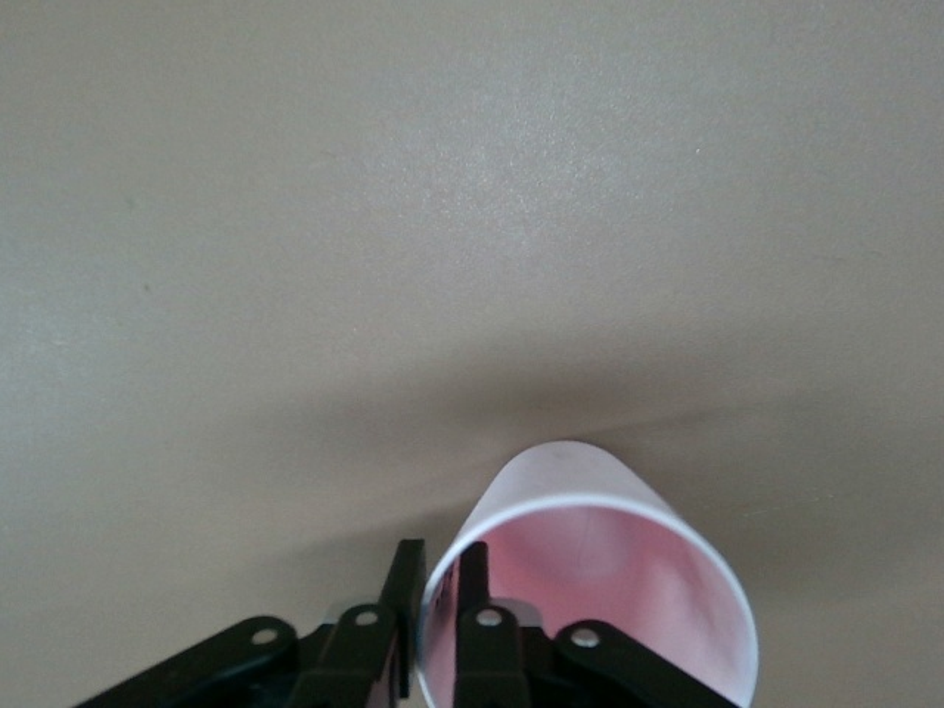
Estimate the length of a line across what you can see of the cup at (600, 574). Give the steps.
Physical span: about 7.4 cm
Opposite edges: (431, 574), (733, 574)
Span in pixels = 733 - 431 = 302 px
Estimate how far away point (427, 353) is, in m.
0.202
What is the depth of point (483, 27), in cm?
18.6
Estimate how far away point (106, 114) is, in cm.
20.1
